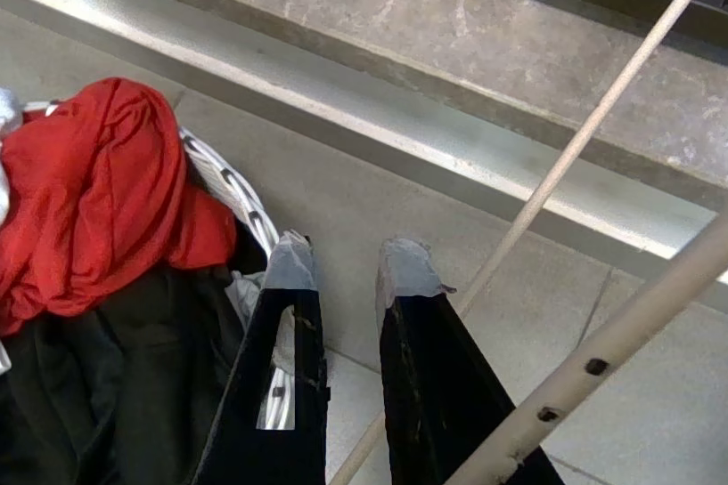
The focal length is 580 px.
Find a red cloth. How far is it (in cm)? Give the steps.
Pixel: (111, 214)
Edges: (55, 111), (118, 289)
Size in the image = sqrt((118 - 55)^2 + (289 - 111)^2) = 189 px
True size: about 12.6 cm
Depth = focal length * true size / size in the image = 580 * 12.6 / 189 = 38.7 cm
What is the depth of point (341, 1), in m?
0.479
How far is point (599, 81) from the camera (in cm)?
43.5
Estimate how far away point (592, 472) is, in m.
0.648
